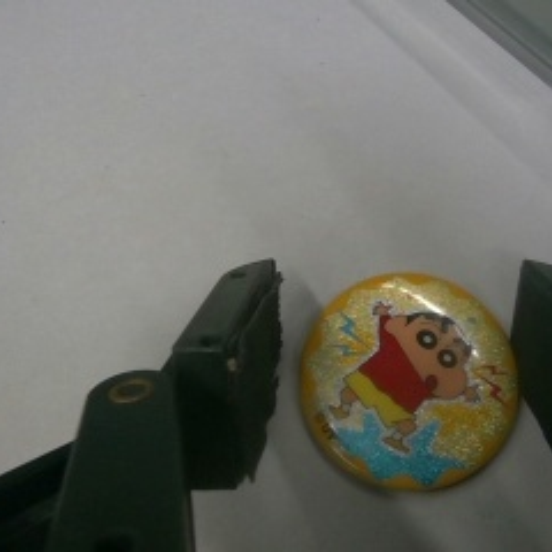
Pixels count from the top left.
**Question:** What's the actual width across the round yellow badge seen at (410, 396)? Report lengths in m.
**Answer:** 0.041 m

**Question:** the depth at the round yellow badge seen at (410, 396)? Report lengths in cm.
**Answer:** 9.8 cm

